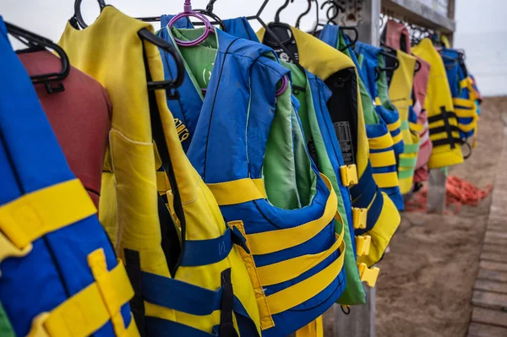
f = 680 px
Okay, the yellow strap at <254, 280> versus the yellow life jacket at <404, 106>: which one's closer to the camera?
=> That would be the yellow strap.
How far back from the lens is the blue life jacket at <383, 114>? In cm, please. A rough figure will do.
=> Estimated at 197 centimeters.
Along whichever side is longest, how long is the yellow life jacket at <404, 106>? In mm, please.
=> 489 millimeters end to end.
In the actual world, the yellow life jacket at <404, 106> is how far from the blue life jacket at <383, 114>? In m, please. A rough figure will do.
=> It comes to 0.39 meters.
